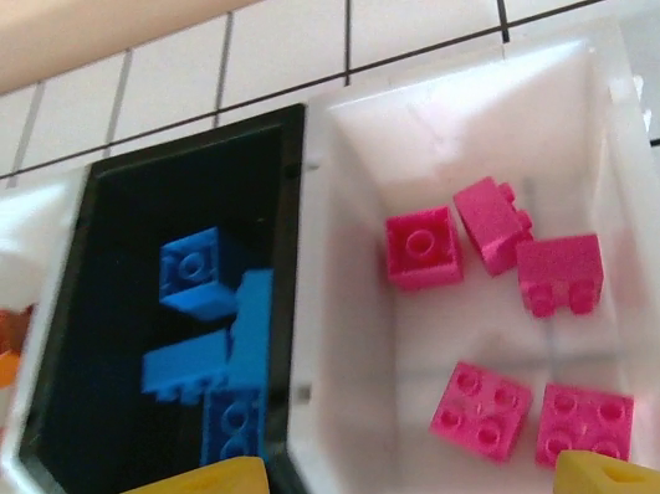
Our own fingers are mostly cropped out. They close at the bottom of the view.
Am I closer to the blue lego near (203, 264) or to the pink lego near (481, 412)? pink lego
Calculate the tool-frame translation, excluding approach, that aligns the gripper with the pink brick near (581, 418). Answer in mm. 65 to the right; 47 down
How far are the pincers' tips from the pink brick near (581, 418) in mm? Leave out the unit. 109
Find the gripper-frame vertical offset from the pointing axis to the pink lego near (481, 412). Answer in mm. 53 down
